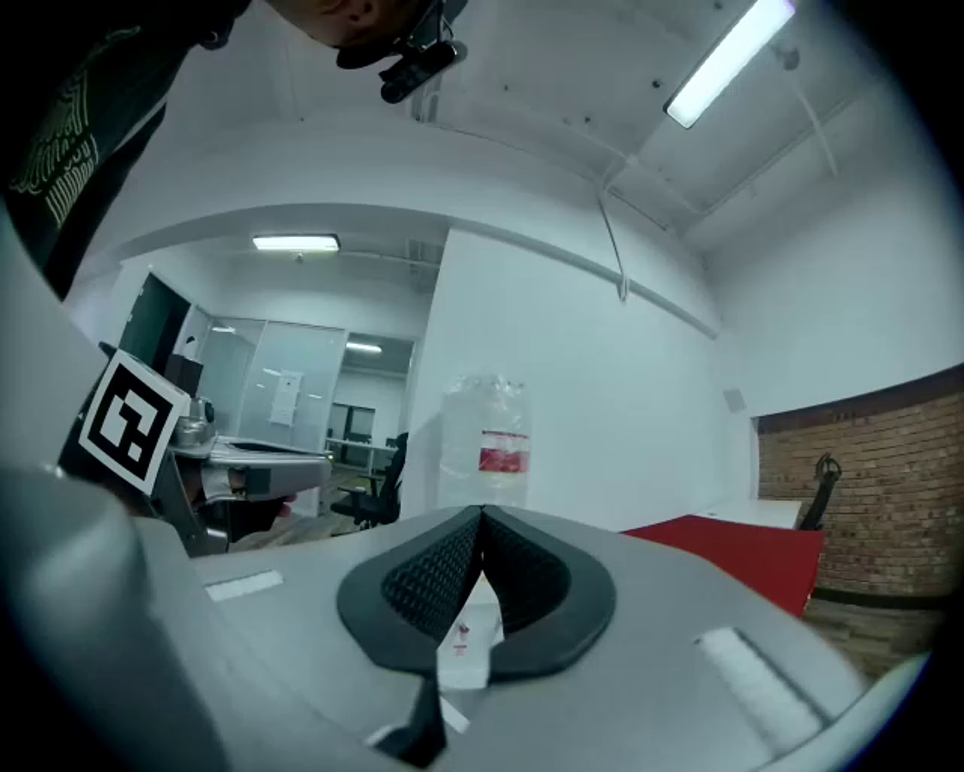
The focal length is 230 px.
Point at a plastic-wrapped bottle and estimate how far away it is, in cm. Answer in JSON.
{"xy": [487, 424], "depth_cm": 52.7}
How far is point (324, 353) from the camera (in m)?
2.419
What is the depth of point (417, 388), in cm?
75.9
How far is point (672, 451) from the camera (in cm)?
98.3
